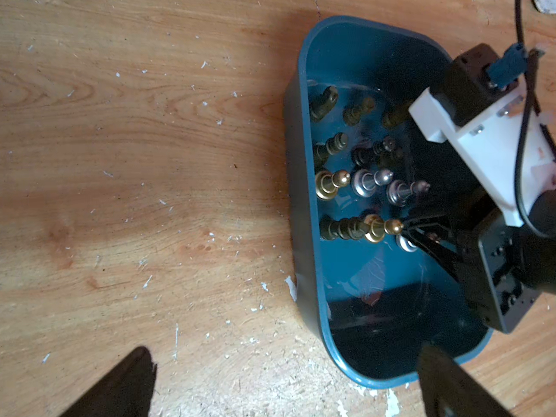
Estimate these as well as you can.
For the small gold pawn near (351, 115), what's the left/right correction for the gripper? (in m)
0.065 m to the right
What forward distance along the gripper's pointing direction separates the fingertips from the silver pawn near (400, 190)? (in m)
0.187 m
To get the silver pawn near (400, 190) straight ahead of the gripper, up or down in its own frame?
Down
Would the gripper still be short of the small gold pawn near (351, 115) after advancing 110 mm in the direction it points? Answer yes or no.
Yes
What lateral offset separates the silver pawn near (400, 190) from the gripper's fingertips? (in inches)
4.4 in to the right
